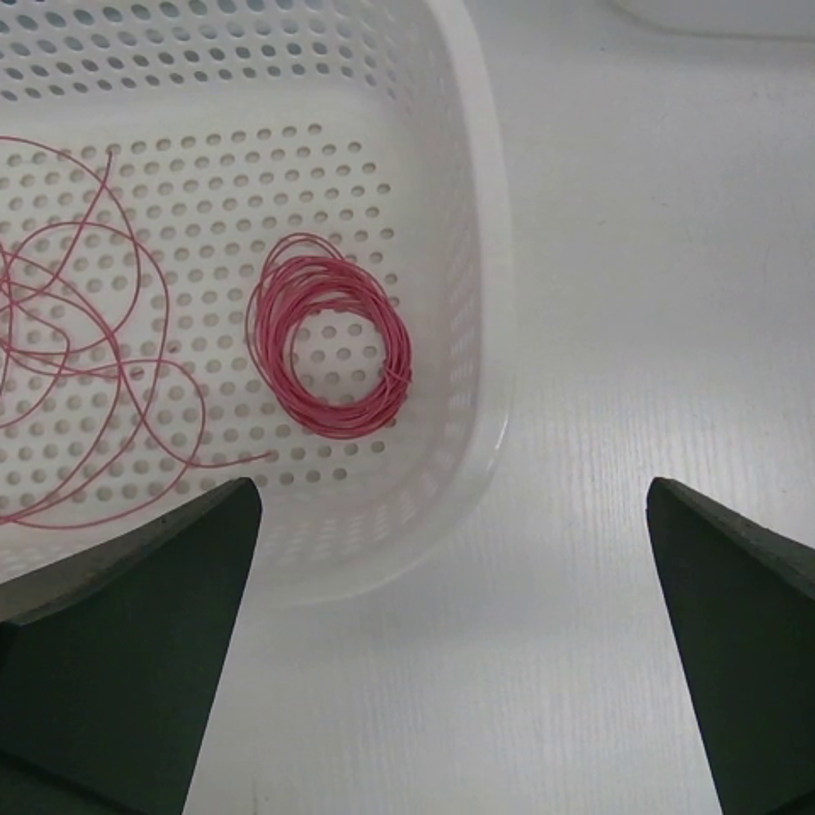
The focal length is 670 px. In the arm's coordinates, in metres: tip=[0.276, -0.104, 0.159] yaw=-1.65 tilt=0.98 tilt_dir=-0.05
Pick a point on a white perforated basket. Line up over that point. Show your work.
White perforated basket: at (255, 119)
Spot straight below the gripper: (462, 490)
Gap right in the picture ≈ -0.099 m
Gap up in the picture ≈ 0.171 m
Picture right, in the arm's axes = (cos(yaw), sin(yaw)) = (cos(-1.65), sin(-1.65)) = (-0.079, -0.997)
Picture up, in the arm's axes = (-sin(yaw), cos(yaw)) = (0.997, -0.079)
Move = gap right × picture right + gap up × picture up = -0.099 × (-0.079, -0.997) + 0.171 × (0.997, -0.079) = (0.178, 0.085) m
New position = tip + move = (0.276, -0.104) + (0.178, 0.085) = (0.454, -0.019) m
Length of the move = √(0.178² + 0.085²) = 0.197 m
Lined up before the move (within 0.02 m)? 0.197 ≥ 0.02, so no
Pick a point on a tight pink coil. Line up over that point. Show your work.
Tight pink coil: at (301, 287)
Spot straight below the gripper: (462, 490)
Gap right in the picture ≈ -0.073 m
Gap up in the picture ≈ 0.088 m
Picture right, in the arm's axes = (cos(yaw), sin(yaw)) = (cos(-1.65), sin(-1.65)) = (-0.079, -0.997)
Picture up, in the arm's axes = (-sin(yaw), cos(yaw)) = (0.997, -0.079)
Move = gap right × picture right + gap up × picture up = -0.073 × (-0.079, -0.997) + 0.088 × (0.997, -0.079) = (0.094, 0.066) m
New position = tip + move = (0.276, -0.104) + (0.094, 0.066) = (0.370, -0.038) m
Length of the move = √(0.094² + 0.066²) = 0.115 m
Lined up before the move (within 0.02 m)? 0.115 ≥ 0.02, so no
